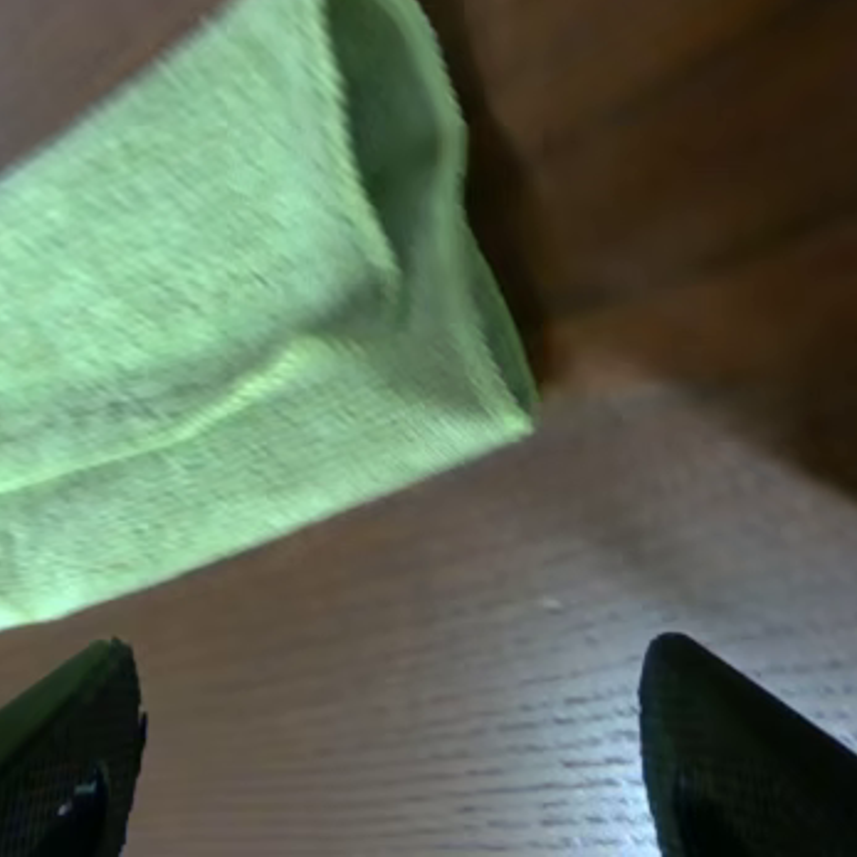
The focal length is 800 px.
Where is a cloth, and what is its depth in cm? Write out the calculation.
Pixel: (183, 346)
Endpoints: (28, 159), (191, 570)
Size in the image = √((191 − 28)² + (570 − 159)²) = 442 px
Physical size ≈ 9.8 cm
Depth = focal length × physical size / size in the image = 800 × 9.8 / 442 = 17.7 cm
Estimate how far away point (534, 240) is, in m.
0.14
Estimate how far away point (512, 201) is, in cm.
14.2
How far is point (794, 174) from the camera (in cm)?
11.6
